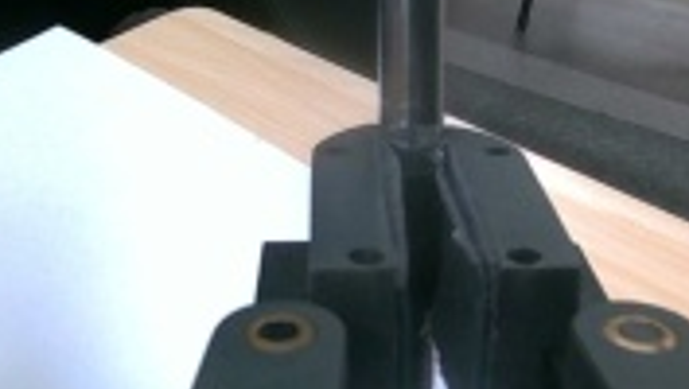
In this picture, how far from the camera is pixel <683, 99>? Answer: Close to 163 cm.
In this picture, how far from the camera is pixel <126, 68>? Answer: Close to 48 cm.
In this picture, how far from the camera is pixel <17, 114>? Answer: Close to 45 cm.
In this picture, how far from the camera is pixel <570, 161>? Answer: Close to 152 cm.
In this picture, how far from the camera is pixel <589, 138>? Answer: Close to 156 cm.
